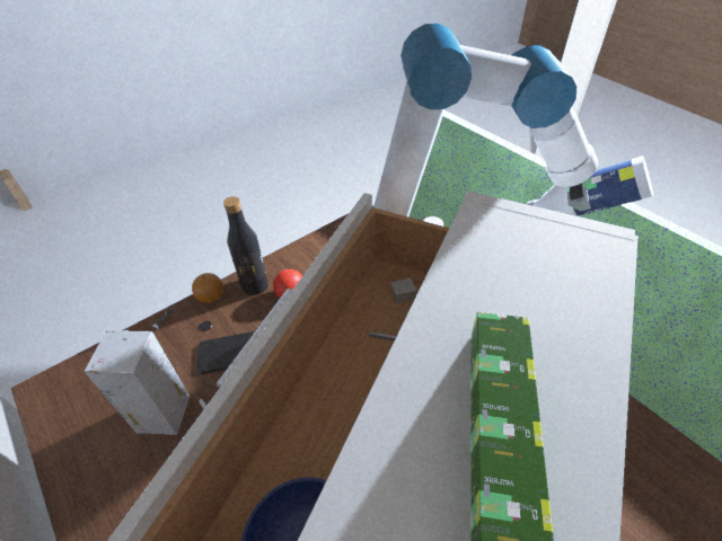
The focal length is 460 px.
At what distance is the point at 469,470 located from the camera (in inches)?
13.18

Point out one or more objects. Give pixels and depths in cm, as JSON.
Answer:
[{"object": "bottle", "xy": [604, 188], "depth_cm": 73.5}, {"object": "block", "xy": [403, 290], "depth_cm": 60.1}, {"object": "box", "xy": [139, 381], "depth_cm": 65.3}]

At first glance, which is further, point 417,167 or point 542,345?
point 417,167

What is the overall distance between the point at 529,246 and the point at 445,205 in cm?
70.8

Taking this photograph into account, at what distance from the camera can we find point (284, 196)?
2678 millimetres

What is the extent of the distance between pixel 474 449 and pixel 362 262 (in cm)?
33.3

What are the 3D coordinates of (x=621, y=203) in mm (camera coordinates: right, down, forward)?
(420, -108, 742)

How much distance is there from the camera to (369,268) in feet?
2.15

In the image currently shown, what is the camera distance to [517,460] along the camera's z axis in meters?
0.30

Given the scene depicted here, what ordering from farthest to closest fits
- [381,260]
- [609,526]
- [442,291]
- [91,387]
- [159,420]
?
[91,387] → [159,420] → [381,260] → [442,291] → [609,526]

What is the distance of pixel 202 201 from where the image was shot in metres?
2.67

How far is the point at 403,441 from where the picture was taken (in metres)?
0.35

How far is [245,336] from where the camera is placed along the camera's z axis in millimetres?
908

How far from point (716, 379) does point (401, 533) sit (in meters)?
0.80

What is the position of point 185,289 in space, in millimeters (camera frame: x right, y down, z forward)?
(-836, 89, 2189)

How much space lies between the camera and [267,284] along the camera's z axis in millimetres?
1009

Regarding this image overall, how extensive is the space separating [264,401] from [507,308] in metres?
0.26

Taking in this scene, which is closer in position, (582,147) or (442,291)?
(442,291)
